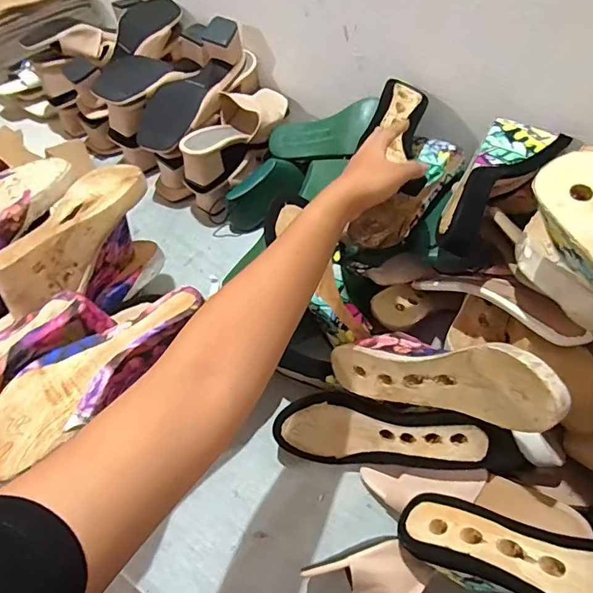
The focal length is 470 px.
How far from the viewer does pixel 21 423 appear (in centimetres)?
37.7

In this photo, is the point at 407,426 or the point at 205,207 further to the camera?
the point at 205,207

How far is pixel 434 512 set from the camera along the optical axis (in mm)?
436

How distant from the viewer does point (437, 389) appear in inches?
18.78

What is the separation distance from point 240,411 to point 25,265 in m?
0.324

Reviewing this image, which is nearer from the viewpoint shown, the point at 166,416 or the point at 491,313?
the point at 166,416

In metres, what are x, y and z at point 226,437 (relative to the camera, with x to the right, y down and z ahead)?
(-0.046, 0.092, 0.304)

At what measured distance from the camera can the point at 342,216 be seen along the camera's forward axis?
0.411 m

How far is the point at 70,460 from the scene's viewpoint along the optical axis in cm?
23.1

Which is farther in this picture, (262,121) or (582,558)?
(262,121)

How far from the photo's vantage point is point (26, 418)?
0.379 m

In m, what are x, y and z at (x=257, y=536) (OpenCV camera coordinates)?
(-0.045, 0.276, 0.532)

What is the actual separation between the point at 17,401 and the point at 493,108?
0.635 metres

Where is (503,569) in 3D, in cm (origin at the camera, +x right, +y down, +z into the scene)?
(17.2, 22.8, 38.5)

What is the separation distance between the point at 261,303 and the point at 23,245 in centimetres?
31.3

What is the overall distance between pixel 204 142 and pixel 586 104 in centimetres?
51.8

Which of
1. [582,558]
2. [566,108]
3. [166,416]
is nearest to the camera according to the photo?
[166,416]

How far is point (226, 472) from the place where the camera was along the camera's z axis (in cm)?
57.3

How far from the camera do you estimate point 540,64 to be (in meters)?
0.558

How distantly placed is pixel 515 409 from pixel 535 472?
159mm

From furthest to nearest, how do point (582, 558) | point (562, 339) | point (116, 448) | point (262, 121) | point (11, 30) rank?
point (11, 30) → point (262, 121) → point (562, 339) → point (582, 558) → point (116, 448)

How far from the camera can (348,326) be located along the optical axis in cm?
55.6

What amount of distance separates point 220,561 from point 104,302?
33.6cm
